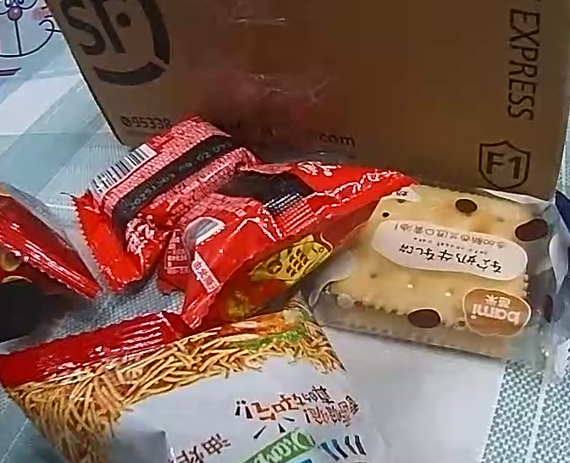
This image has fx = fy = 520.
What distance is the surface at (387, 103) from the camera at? 0.195 m
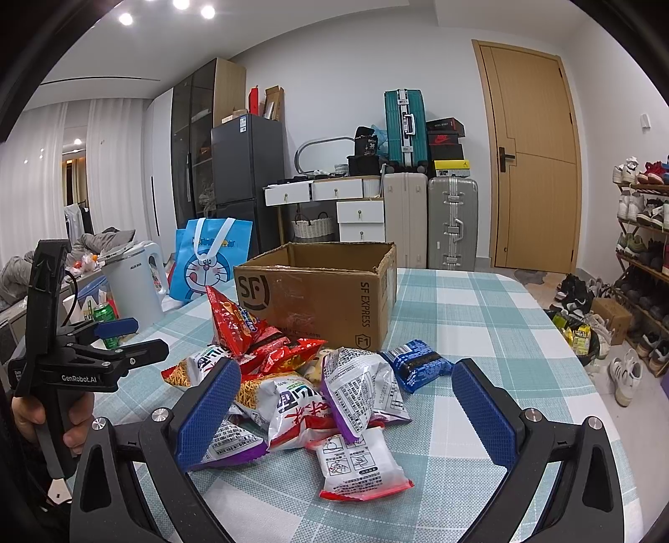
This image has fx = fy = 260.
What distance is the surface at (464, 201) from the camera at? 1.722 m
